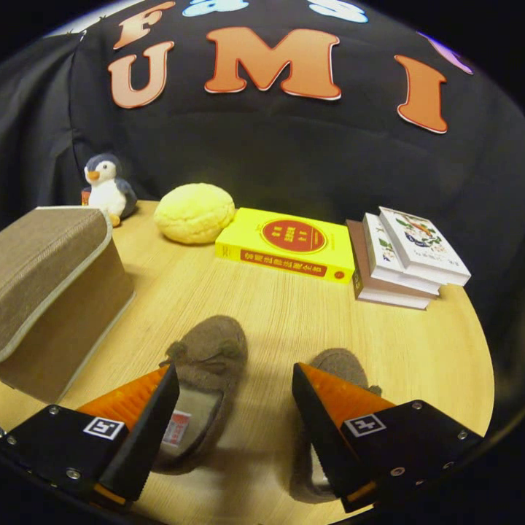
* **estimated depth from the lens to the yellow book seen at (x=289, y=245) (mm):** 453
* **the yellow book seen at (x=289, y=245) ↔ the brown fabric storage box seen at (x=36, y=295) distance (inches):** 16.5
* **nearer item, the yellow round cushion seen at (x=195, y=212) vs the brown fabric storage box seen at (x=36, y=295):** brown fabric storage box
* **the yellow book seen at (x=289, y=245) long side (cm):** 27.0
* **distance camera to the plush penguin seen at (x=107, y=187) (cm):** 52.1
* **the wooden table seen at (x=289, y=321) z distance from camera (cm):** 35.0
